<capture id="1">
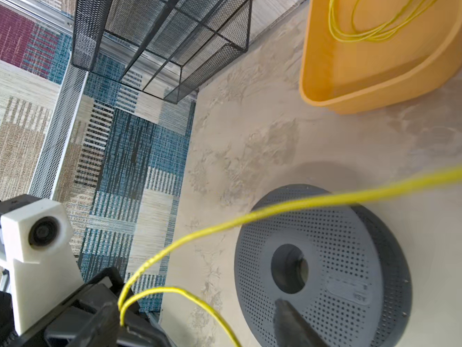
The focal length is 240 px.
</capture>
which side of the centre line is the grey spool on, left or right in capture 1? Right.
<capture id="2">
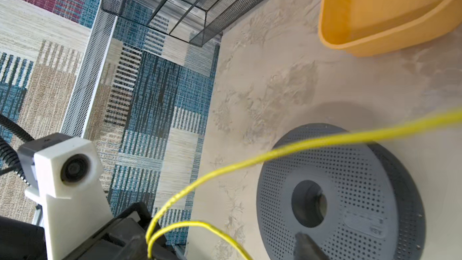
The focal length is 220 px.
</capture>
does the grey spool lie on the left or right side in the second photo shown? Right.
